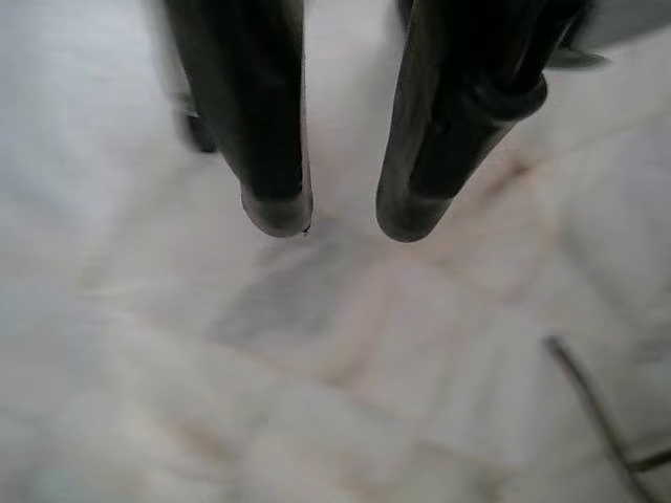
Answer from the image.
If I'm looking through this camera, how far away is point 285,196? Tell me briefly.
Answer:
Estimated at 3.2 in.
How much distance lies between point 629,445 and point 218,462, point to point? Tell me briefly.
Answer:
Close to 32.6 in.
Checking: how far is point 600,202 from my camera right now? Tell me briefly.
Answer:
30.4 in.
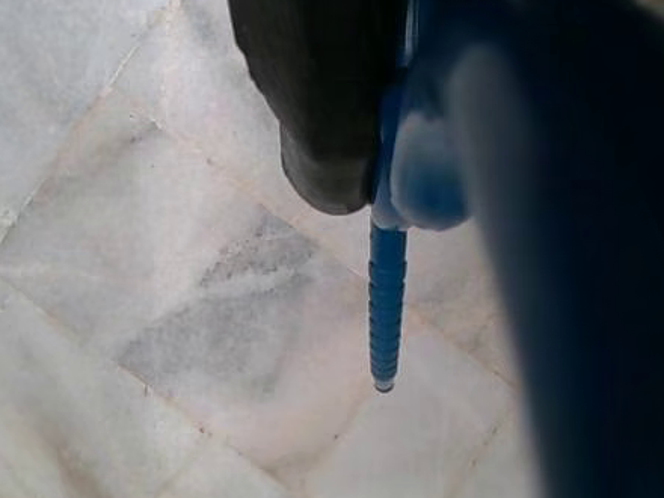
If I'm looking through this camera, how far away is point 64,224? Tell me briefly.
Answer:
Estimated at 26.1 in.
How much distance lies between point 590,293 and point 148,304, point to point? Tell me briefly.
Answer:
Close to 25.0 in.
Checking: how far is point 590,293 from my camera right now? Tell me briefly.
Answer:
3.1 in.
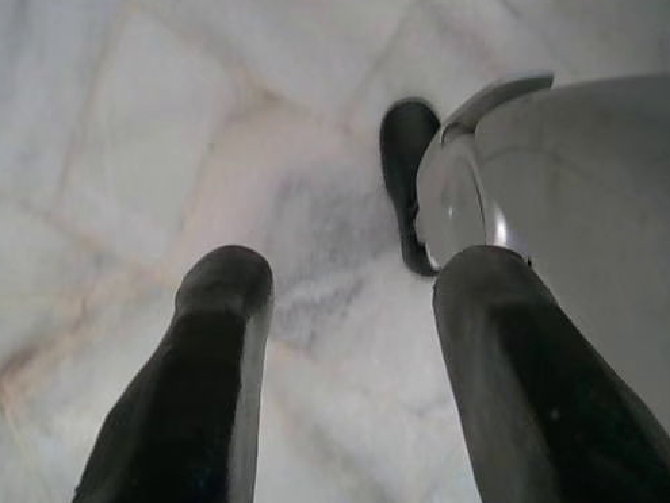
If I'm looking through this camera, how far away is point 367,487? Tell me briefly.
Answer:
Estimated at 25.0 in.
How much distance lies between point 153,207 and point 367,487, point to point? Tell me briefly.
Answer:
Close to 15.8 in.
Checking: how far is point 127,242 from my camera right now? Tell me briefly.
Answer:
23.3 in.
